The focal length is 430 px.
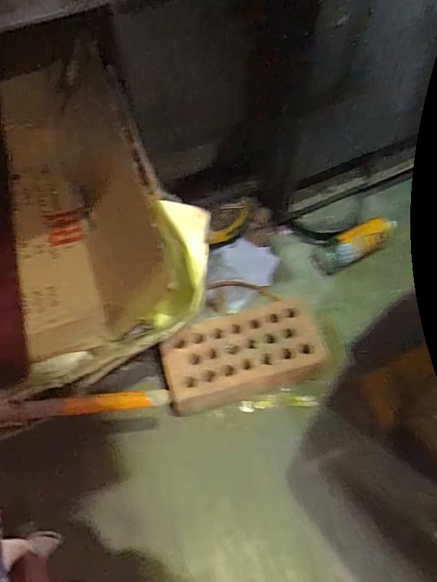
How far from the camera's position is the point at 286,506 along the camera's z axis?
0.60m

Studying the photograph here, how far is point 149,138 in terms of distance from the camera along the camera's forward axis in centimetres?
86.6

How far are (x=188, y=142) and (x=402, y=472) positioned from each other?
716mm

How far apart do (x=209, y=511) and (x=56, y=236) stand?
1.669 feet

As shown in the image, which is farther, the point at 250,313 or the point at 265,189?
the point at 265,189

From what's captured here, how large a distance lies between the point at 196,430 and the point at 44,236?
1.371ft

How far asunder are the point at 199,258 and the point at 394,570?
490 millimetres

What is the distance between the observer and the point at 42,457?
62.9 centimetres

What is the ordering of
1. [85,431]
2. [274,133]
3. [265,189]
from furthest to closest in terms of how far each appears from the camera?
[265,189]
[274,133]
[85,431]

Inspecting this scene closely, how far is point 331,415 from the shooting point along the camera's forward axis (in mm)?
674

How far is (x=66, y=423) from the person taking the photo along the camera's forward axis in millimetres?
653

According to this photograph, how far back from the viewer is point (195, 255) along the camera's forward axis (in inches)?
21.68

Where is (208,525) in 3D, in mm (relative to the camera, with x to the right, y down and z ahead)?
(-14, 327, 601)

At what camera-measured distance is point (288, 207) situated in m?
0.97

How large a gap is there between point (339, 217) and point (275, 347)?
438 millimetres

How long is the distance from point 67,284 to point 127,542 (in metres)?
0.40

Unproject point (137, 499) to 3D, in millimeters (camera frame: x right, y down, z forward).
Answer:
(-116, 298, 617)

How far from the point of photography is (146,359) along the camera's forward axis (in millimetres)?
825

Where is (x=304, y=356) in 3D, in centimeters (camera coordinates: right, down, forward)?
(12.7, 9.7, 63.5)

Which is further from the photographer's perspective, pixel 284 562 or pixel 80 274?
pixel 80 274

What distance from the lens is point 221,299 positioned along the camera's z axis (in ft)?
3.02

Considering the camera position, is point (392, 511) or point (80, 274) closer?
point (392, 511)

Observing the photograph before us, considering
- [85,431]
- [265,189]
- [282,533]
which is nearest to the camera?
[282,533]
